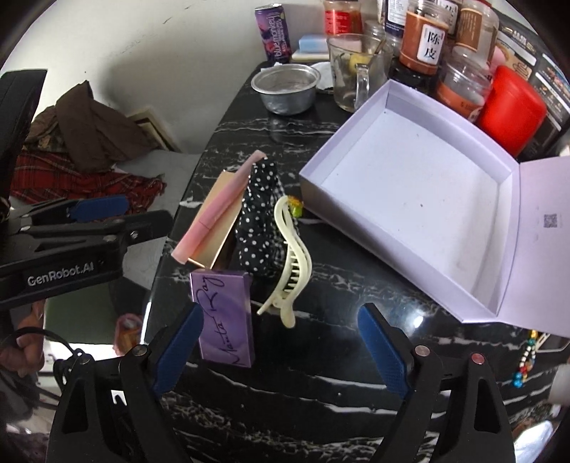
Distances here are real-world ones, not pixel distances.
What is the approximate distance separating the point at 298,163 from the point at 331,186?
54 millimetres

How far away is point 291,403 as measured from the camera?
0.170 m

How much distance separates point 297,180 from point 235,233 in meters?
0.107

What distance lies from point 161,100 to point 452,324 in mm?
877

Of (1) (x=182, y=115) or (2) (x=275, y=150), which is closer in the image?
(2) (x=275, y=150)

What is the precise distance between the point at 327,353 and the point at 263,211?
140 mm

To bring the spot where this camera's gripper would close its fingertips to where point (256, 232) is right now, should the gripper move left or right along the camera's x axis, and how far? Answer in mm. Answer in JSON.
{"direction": "left", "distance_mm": 21}

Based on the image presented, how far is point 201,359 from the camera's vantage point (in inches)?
7.76

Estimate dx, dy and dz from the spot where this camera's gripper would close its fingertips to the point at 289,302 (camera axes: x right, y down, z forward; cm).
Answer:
(0.6, 1.3, 4.8)

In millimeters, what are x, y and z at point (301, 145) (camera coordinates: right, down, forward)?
(26, -125, 262)

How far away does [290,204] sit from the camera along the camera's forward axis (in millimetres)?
187

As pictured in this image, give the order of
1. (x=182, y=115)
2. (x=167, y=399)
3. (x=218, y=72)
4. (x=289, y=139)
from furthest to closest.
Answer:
(x=182, y=115)
(x=218, y=72)
(x=289, y=139)
(x=167, y=399)

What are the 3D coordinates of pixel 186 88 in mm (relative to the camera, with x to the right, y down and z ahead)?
(-278, -456, 484)

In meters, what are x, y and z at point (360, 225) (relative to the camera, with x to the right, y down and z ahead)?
(0.066, -0.014, 0.175)

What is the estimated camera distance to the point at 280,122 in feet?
0.930

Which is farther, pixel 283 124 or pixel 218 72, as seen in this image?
pixel 218 72

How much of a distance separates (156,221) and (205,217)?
2.69 inches

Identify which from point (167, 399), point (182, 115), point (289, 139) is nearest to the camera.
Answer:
point (167, 399)

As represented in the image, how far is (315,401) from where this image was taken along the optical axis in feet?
0.547

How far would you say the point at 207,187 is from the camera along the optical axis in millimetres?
265

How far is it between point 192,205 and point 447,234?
30.5 cm

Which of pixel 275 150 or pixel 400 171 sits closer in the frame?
pixel 400 171

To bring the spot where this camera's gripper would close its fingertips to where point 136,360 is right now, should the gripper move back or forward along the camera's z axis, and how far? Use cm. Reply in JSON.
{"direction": "back", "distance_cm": 6.7}

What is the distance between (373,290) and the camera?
19.3 centimetres

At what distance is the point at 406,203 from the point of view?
210mm

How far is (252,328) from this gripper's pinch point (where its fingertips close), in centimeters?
7.2

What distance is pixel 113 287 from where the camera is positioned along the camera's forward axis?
77.0 centimetres
